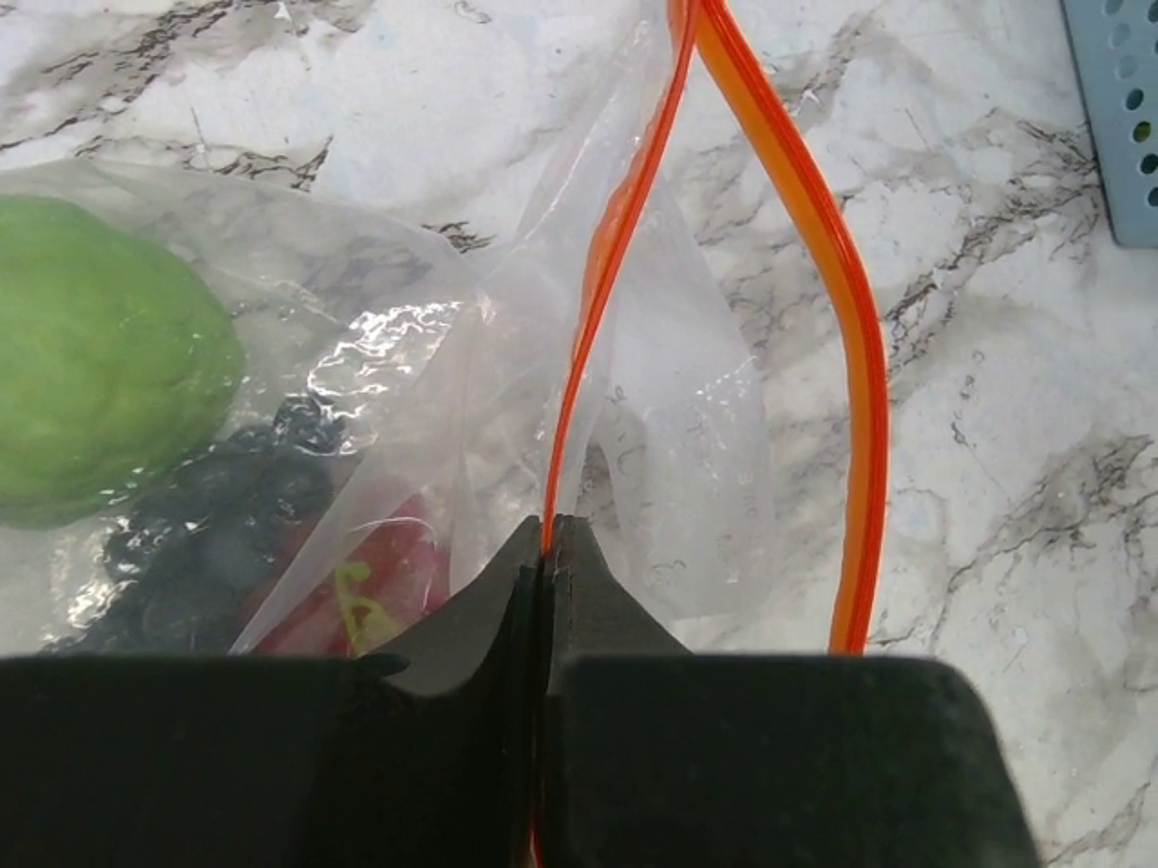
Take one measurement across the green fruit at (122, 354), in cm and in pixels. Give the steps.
Real size: about 6.8 cm
Edge pixels: (122, 232), (122, 496)
Size in pixels = 496 - 232 = 264 px
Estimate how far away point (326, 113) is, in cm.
22.5
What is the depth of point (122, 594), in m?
0.192
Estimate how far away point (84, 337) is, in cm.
14.7
